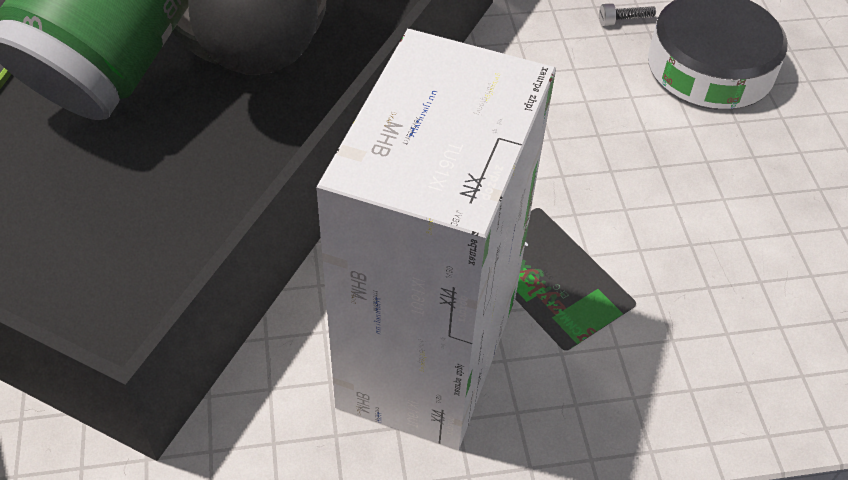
(1) What's the range from the camera to the bolt located at 615,14? Round it. Write numbers in words.
Solution: Twenty-seven inches
(2) Camera distance of the box located at 429,231? Round it. Write numbers in words.
Solution: Fifteen inches
(3) From the camera, how far is the card located at 566,285? Round it. Write numbers in words.
Solution: Twenty-two inches
